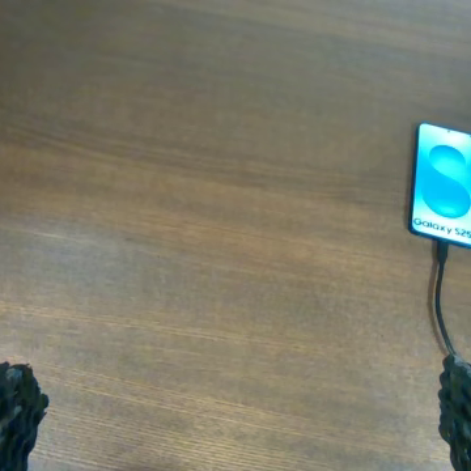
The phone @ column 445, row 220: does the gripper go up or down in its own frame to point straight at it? down
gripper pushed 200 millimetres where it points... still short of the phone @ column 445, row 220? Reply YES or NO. YES
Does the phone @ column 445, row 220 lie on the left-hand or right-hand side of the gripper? right
